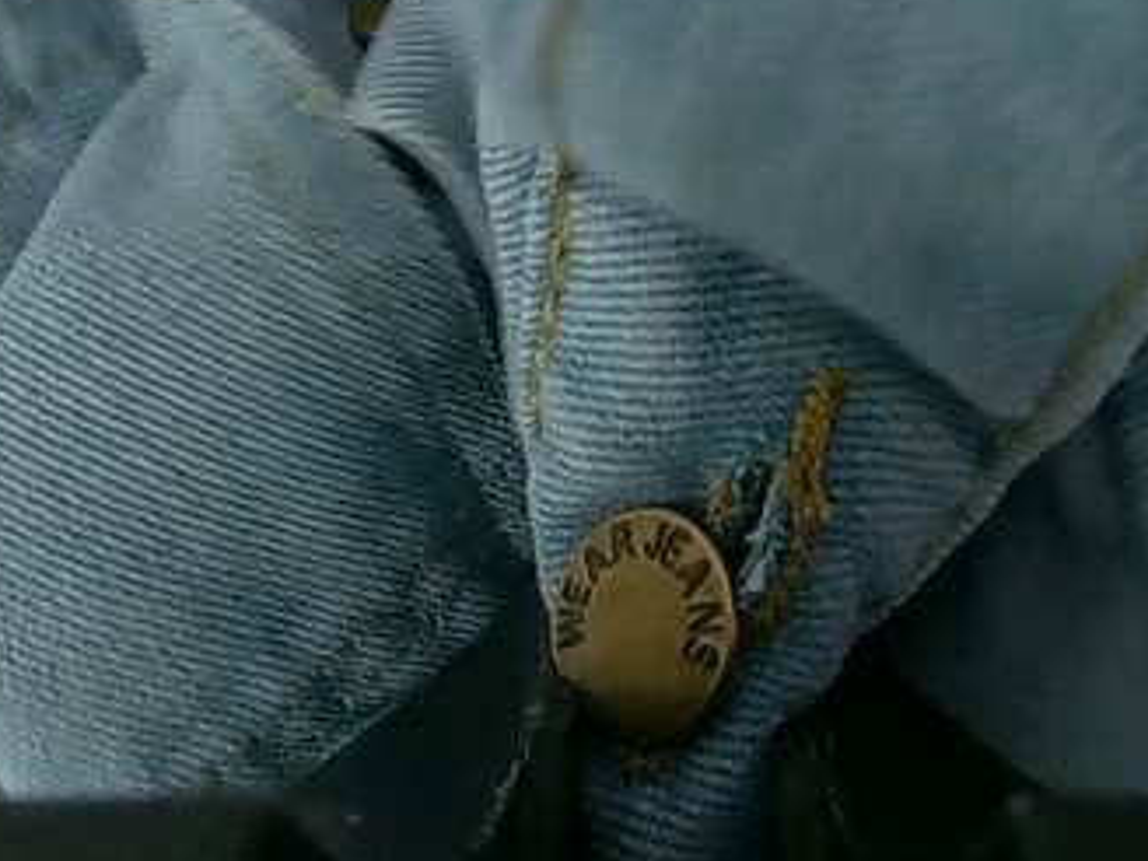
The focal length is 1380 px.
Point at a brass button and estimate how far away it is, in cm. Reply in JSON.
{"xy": [649, 603], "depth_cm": 9.2}
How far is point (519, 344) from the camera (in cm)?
9.7
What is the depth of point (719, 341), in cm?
9.3
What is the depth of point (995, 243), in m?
0.09
